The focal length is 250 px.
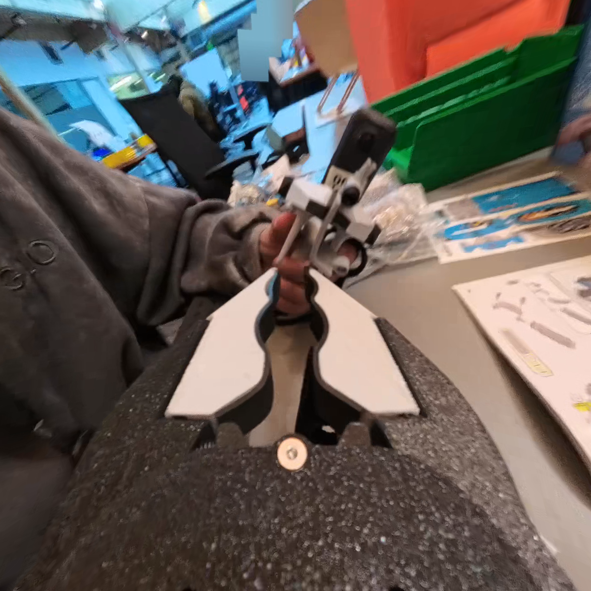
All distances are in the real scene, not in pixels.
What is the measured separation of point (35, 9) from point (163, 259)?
251.94 inches

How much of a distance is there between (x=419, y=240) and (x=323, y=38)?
1.021 meters

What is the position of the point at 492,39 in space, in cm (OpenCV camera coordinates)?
(34.4, -44.7, 43.3)

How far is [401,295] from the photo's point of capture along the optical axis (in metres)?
0.273

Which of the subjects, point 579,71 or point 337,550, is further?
point 579,71

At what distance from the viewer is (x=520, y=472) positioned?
15.1 cm

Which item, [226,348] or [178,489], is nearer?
[178,489]

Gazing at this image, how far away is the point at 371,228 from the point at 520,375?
0.150 m

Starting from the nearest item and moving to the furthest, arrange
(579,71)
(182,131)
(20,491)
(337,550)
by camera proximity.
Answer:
(337,550) → (20,491) → (579,71) → (182,131)

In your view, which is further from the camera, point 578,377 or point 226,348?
point 578,377

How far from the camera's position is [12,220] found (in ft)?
0.724

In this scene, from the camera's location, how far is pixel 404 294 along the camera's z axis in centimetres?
27.2

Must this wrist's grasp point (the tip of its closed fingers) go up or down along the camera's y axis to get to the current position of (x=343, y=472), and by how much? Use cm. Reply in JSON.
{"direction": "down", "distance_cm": 5.0}

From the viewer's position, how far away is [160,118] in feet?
3.350

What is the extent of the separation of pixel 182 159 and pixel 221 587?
1.253 metres

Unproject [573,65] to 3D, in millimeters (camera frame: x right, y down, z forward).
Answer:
(307, -254, 274)

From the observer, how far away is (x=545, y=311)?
20.4 cm

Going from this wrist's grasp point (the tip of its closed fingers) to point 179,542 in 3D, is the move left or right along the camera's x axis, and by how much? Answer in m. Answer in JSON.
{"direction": "left", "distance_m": 0.018}

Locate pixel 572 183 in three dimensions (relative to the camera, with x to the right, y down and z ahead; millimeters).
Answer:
(334, -134, 299)

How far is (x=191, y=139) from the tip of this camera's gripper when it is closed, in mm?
1297

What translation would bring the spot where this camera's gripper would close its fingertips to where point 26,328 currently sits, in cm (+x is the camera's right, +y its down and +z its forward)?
(-23.0, 4.4, 6.0)

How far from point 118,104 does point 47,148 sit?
21.509 feet

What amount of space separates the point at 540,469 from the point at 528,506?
23mm

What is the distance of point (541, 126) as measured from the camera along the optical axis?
0.338 metres

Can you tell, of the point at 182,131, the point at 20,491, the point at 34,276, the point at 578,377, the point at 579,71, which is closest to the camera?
the point at 578,377

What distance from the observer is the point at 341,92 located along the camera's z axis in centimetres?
115.1

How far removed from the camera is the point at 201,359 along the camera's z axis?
0.078m
